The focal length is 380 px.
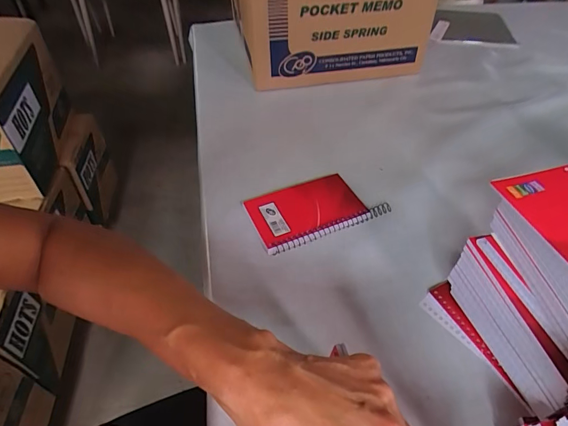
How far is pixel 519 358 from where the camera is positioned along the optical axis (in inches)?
11.09

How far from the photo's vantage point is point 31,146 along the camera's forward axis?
1.11 meters

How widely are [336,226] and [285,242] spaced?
61 millimetres

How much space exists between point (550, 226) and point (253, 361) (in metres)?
0.22

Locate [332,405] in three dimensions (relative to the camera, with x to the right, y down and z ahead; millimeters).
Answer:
(26, 102, 202)

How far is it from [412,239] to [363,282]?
8.9 cm

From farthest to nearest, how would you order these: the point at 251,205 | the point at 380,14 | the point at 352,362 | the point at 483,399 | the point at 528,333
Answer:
the point at 380,14
the point at 251,205
the point at 483,399
the point at 528,333
the point at 352,362

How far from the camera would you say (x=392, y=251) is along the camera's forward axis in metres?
0.42

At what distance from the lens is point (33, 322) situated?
97.1cm

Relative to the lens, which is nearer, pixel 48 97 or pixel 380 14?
pixel 380 14

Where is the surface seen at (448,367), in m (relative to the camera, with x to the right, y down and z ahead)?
(0.145, 0.136, 0.326)

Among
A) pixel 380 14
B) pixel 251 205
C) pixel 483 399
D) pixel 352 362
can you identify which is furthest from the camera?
pixel 380 14

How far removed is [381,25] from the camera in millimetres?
619

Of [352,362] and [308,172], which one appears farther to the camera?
[308,172]

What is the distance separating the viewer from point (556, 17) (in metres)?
0.97

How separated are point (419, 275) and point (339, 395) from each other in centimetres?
22.2

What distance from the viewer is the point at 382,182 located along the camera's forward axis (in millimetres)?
517

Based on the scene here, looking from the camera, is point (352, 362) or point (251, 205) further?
point (251, 205)

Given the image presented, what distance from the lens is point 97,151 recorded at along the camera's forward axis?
1.40m

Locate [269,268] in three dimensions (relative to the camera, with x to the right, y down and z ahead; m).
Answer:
(-0.014, 0.058, 0.405)

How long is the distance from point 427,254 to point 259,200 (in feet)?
0.68

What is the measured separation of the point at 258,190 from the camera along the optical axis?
483 millimetres

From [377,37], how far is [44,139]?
3.213ft
